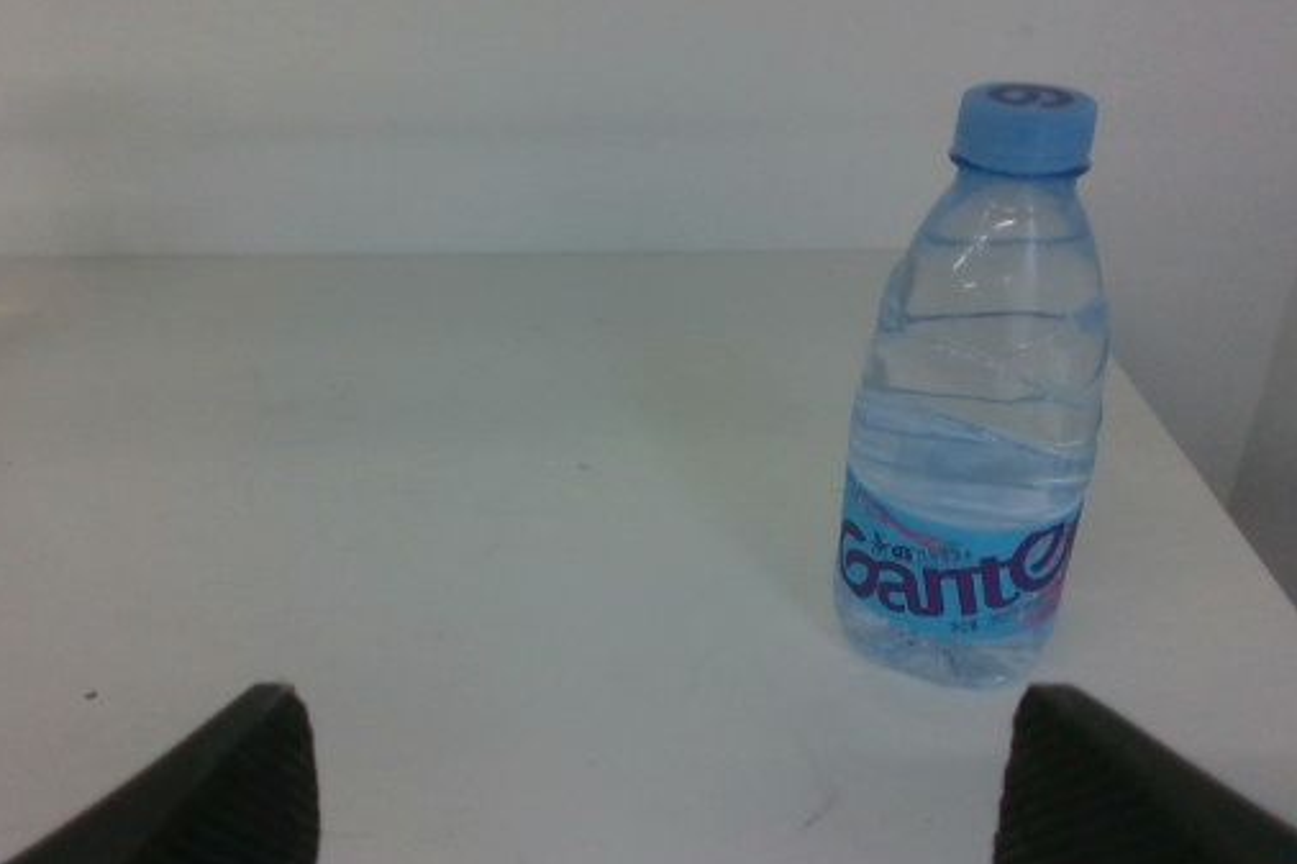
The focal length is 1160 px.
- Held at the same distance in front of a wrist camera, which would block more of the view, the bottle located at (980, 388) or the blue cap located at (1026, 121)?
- the bottle
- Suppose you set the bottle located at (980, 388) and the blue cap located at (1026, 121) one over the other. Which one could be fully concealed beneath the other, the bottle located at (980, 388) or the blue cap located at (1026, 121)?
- the blue cap
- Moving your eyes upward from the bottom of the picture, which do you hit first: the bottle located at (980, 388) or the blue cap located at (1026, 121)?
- the bottle
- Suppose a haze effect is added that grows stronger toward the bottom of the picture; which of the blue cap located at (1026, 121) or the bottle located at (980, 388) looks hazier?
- the bottle
